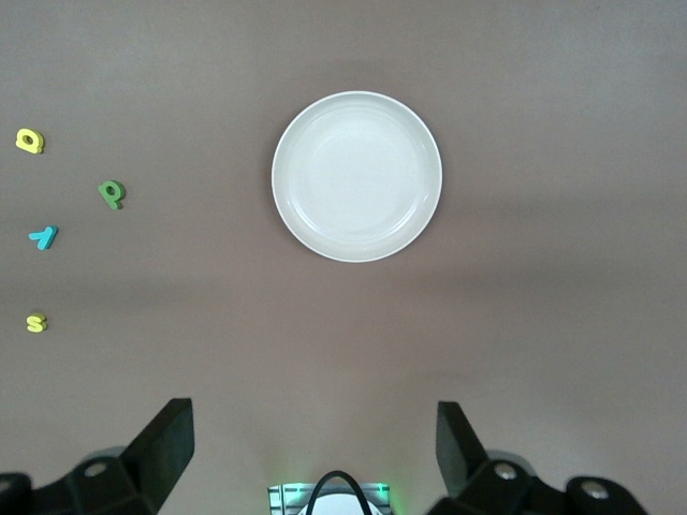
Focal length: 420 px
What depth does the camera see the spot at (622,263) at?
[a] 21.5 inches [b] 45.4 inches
a
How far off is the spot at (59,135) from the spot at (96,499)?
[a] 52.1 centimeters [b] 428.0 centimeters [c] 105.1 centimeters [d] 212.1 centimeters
a
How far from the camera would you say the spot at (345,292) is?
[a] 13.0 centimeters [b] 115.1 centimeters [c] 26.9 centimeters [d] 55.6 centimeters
d
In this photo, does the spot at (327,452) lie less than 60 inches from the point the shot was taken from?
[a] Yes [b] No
a
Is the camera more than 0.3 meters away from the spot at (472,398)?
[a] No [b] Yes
b
